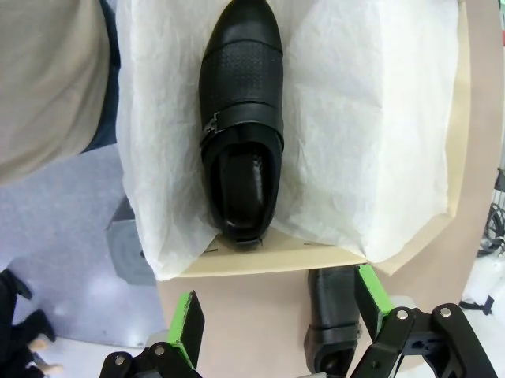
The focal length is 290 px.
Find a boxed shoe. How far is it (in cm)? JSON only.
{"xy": [241, 118], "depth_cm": 24.7}
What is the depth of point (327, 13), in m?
0.226
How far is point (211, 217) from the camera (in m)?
0.305
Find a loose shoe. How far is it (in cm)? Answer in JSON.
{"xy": [331, 316], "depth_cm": 36.0}
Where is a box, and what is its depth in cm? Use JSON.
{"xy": [268, 255], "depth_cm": 28.6}
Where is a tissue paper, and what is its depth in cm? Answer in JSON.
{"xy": [371, 118], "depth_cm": 23.1}
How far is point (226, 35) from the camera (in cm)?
26.6
